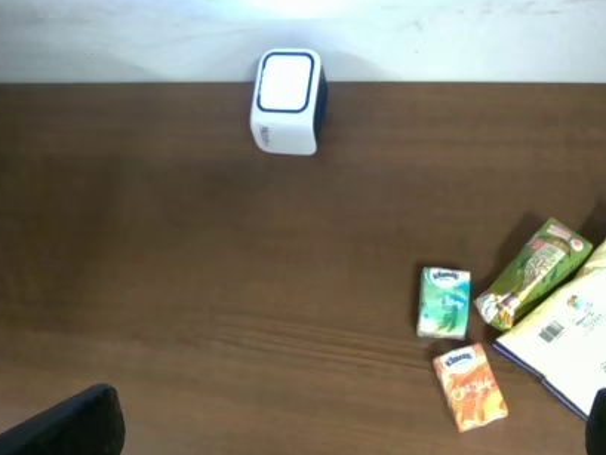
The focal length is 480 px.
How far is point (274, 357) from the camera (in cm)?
55.4
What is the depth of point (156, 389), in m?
0.558
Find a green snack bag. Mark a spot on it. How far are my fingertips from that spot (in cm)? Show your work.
Where the fingertips would meet: at (351, 412), depth ≈ 9.5 cm
Green snack bag: at (556, 251), depth ≈ 50.5 cm
Forward = object depth − fingertip depth = 50.5 − 9.5 = 41.0 cm
Right of the fingertips ≈ 21.4 cm
Down from the fingertips ≈ -1.8 cm
Total distance = √(forward² + right² + down²) = √(41.0² + 21.4² + (-1.8)²) = 46.3 cm
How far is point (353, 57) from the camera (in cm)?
69.6
